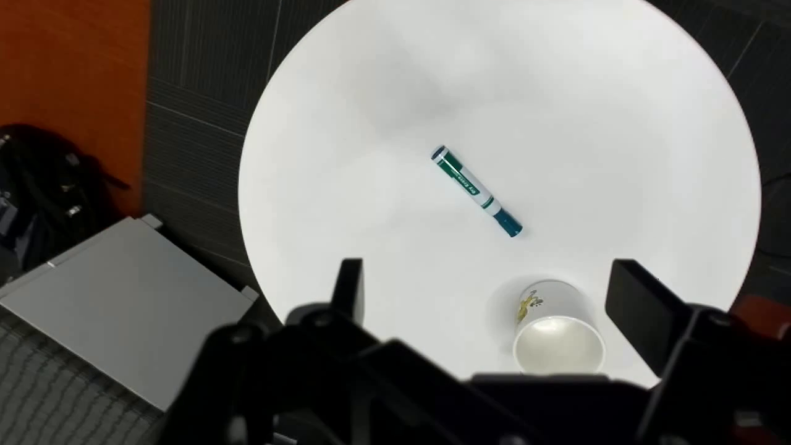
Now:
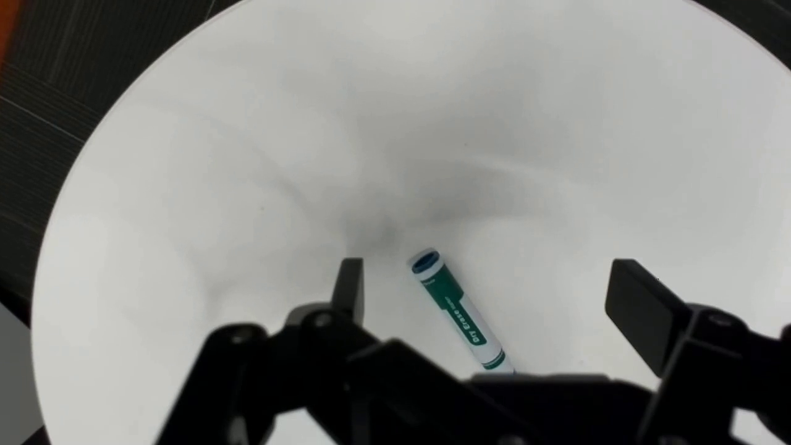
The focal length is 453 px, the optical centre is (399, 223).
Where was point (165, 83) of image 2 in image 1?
[281, 79]
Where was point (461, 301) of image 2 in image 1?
[461, 171]
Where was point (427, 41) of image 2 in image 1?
[412, 25]
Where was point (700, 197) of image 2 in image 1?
[593, 81]
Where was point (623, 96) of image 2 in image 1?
[530, 30]
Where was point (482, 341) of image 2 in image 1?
[477, 192]
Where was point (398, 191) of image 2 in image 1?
[413, 113]
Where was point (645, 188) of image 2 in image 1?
[557, 82]
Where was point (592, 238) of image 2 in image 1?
[532, 119]
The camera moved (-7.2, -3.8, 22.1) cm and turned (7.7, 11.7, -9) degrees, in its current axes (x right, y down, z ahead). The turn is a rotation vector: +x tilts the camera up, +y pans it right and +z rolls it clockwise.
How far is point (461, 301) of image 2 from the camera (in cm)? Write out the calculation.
Match in image 1: (461, 171)
Lens distortion: small
Corrected for the turn = (461, 171) rotated by (-7.7, -11.7, 9) degrees = (371, 235)
Shift in x = 371 - 461 = -90 px
Pixels from centre = 371 - 399 = -28 px
Depth = (focal length * move right - pixels from centre * move ahead) / shift = (453 * (-7.2) - (-28) * 22.1) / (-90) = (-3261.6 - (-618.8)) / (-90) = -2642.8 / (-90) = 29.4 cm
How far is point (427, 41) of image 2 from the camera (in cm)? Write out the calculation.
Match in image 1: (412, 25)
Lens distortion: small
Corrected for the turn = (412, 25) rotated by (-7.7, -11.7, 9) degrees = (346, 90)
Shift in x = 346 - 427 = -81 px
Pixels from centre = 346 - 399 = -53 px
Depth = (focal length * move right - pixels from centre * move ahead) / shift = (453 * (-7.2) - (-53) * 22.1) / (-81) = (-3261.6 - (-1171.3)) / (-81) = -2090.3 / (-81) = 25.8 cm
